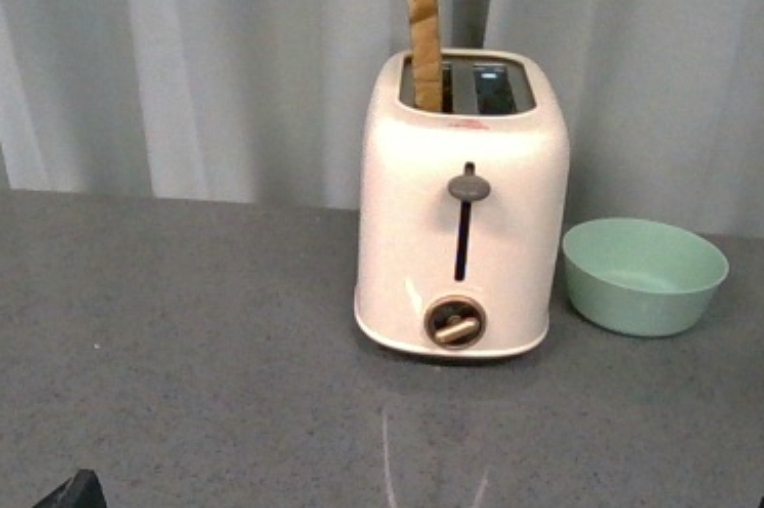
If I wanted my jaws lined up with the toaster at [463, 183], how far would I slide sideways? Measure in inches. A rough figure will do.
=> right: 2
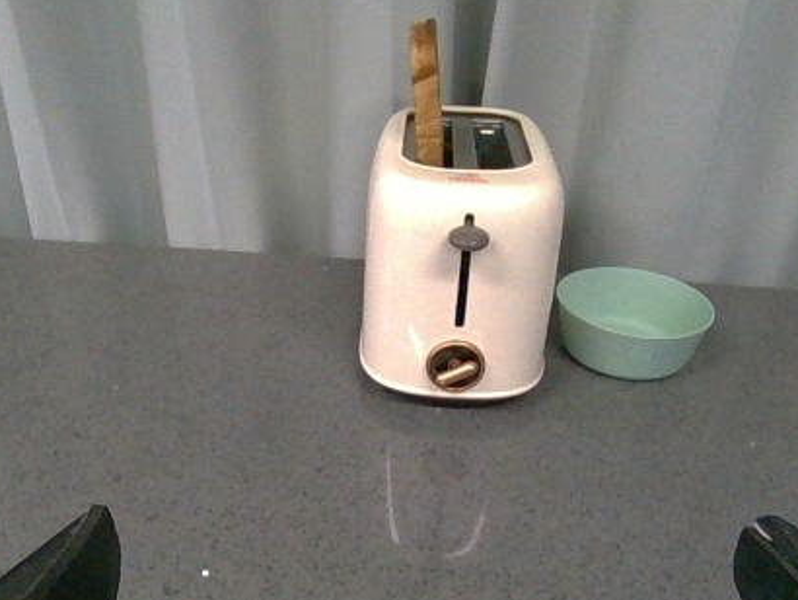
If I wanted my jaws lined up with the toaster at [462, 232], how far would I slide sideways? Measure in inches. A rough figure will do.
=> right: 2
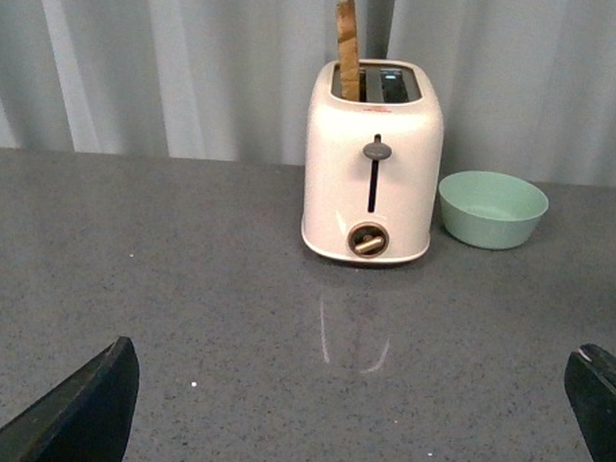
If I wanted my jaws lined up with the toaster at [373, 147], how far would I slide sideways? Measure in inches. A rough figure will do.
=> right: 2
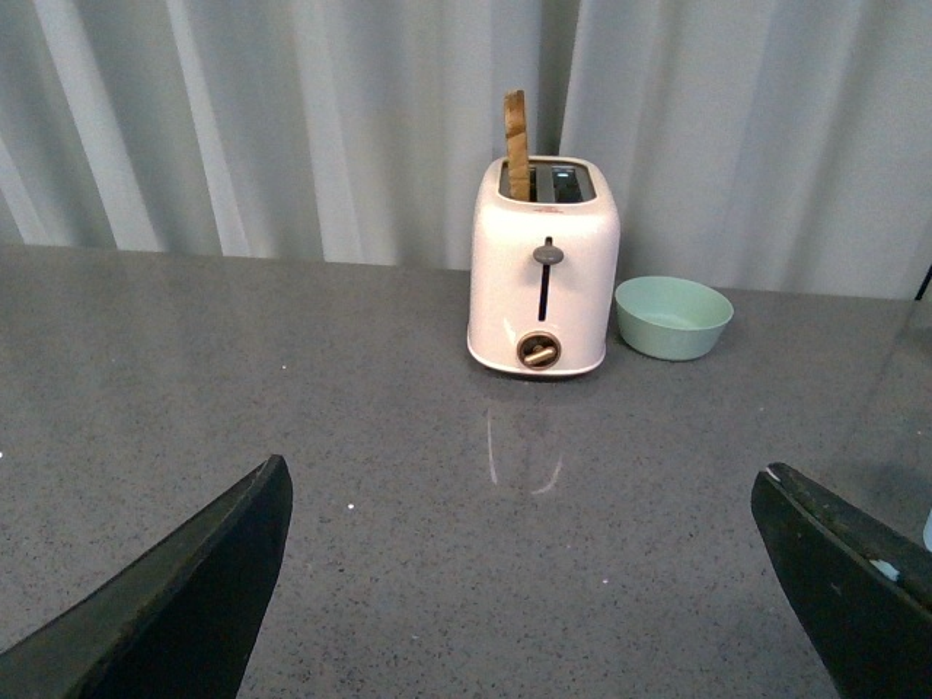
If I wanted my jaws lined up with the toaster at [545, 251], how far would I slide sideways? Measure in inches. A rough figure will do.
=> right: 2
